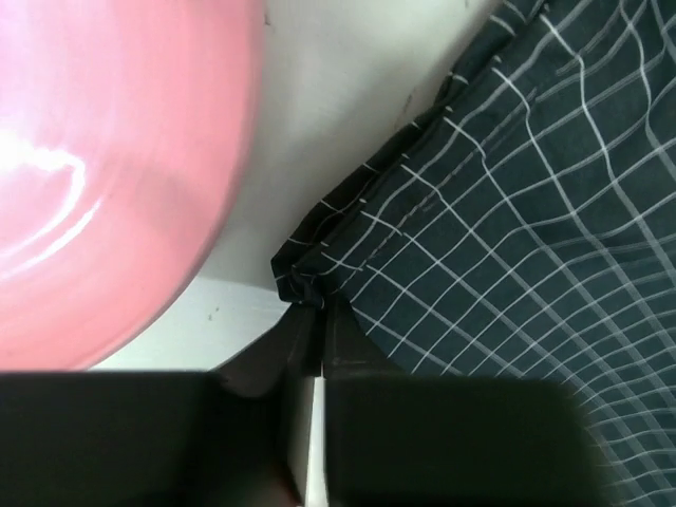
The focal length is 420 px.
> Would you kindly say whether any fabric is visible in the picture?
Yes, there is.
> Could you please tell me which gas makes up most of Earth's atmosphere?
Nitrogen.
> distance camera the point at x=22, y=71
9.1 cm
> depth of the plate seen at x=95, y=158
10.5 cm
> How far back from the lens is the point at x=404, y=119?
12.4 cm
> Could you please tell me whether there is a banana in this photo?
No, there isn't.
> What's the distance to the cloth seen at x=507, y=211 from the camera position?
14.6 cm
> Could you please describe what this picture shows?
A gripper's dark jaws are at the corner of a dark cloth with a white grid pattern, lying on a white surface beside a glossy pink round dish.
